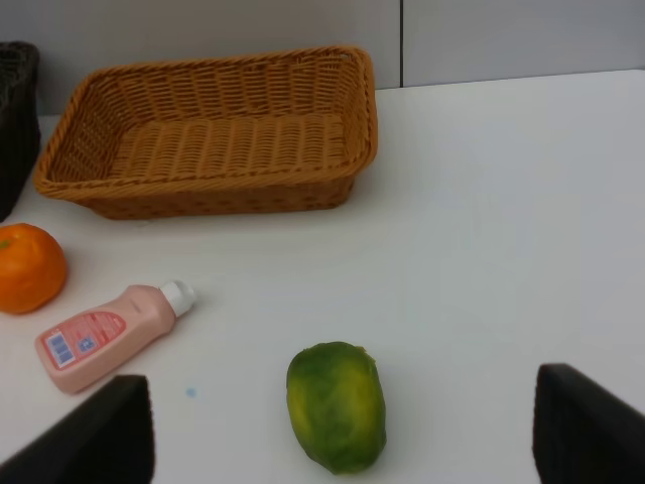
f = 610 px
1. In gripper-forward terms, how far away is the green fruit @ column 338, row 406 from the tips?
19 centimetres
